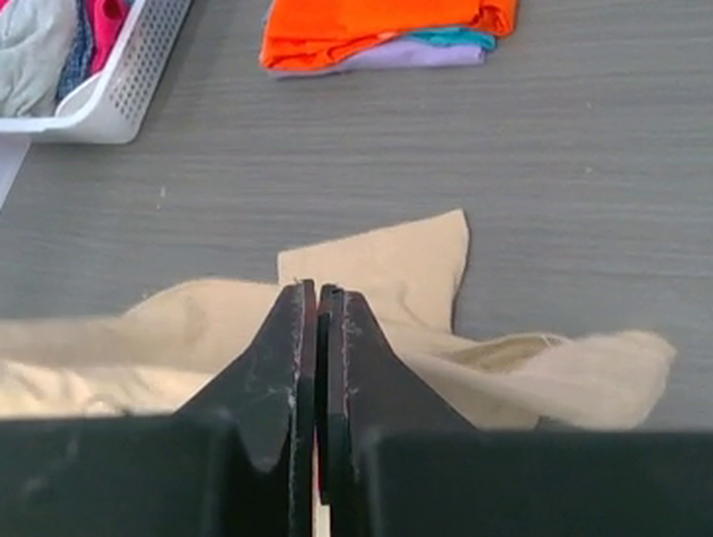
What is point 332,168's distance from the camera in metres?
0.74

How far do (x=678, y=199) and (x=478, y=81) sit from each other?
21.5 cm

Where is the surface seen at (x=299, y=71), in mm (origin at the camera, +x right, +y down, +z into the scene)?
(-58, -200, 771)

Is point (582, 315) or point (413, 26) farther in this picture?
point (413, 26)

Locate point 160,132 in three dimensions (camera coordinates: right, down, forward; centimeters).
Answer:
(-22.1, -15.3, 85.3)

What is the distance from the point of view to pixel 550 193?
2.090ft

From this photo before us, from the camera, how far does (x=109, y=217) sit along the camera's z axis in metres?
0.83

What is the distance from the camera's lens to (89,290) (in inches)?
31.54

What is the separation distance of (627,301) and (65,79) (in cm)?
60.8

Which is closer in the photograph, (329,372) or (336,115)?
(329,372)

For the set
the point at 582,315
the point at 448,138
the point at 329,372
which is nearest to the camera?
the point at 329,372

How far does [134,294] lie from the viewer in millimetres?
774

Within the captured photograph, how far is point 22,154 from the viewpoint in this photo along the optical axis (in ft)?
3.08

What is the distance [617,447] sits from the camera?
0.03m

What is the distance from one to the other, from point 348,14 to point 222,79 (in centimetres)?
17.9

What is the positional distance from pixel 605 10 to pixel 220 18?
0.44 metres

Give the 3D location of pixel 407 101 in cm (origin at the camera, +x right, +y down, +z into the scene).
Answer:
(4.9, -16.1, 73.3)

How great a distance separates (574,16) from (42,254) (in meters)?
0.61

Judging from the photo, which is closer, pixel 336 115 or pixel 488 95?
pixel 488 95

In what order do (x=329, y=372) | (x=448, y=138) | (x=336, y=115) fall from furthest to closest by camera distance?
1. (x=336, y=115)
2. (x=448, y=138)
3. (x=329, y=372)

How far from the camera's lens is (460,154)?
686 mm

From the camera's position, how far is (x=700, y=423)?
53.1cm

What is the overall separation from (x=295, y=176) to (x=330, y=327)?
25.41 inches
